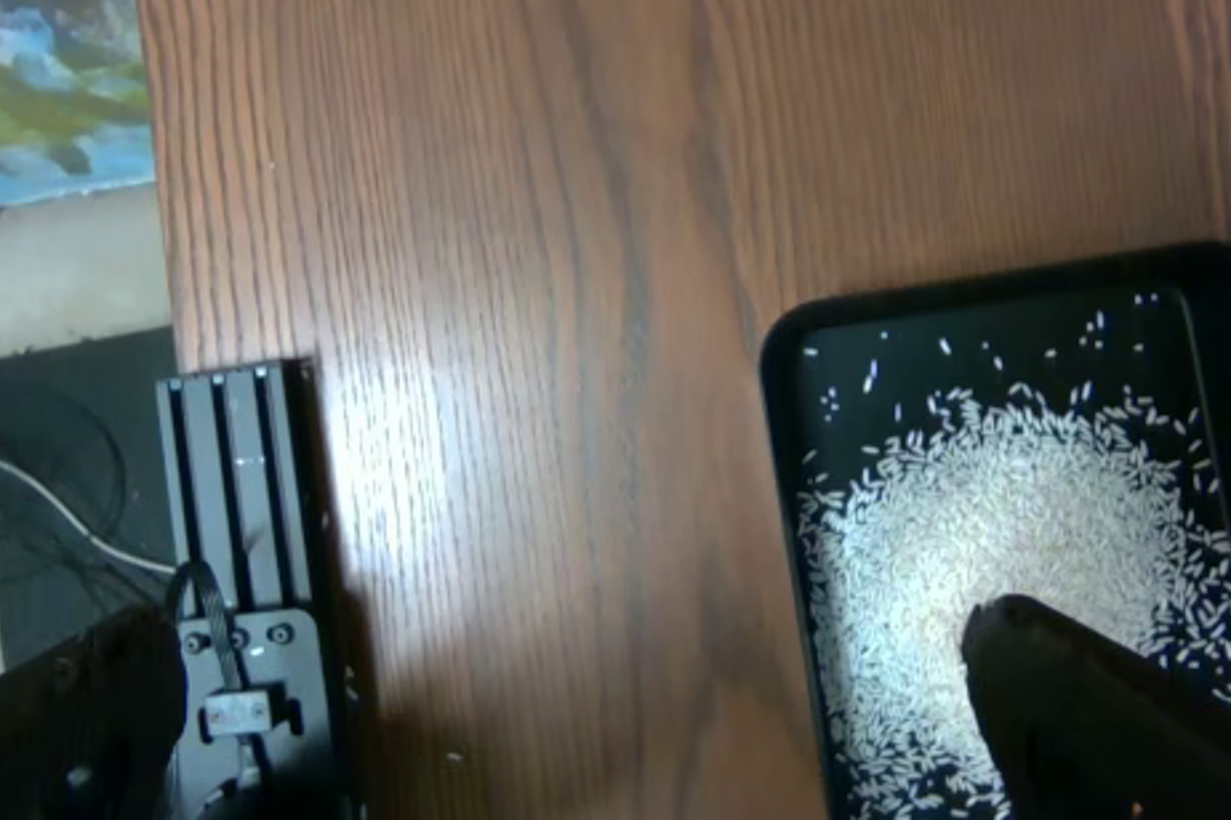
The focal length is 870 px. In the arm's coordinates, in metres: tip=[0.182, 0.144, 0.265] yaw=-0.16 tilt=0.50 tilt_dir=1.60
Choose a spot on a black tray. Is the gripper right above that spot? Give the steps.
Black tray: at (1187, 299)
Spot straight below the gripper: (630, 446)
Offset right in the picture ~ 0.219 m
Offset up in the picture ~ 0.063 m
Picture right, in the arm's axes = (cos(yaw), sin(yaw)) = (cos(-0.16), sin(-0.16)) = (0.987, -0.159)
Picture up, in the arm's axes = (-sin(yaw), cos(yaw)) = (0.159, 0.987)
Move = offset right * picture right + offset up * picture up = 0.219 * (0.987, -0.159) + 0.063 * (0.159, 0.987) = (0.226, 0.027) m
New position = tip + move = (0.182, 0.144) + (0.226, 0.027) = (0.408, 0.171) m
Length of the move = sqrt(0.226**2 + 0.027**2) = 0.228 m
Lined up (within 0.02 m)? 0.228 >= 0.02, so no
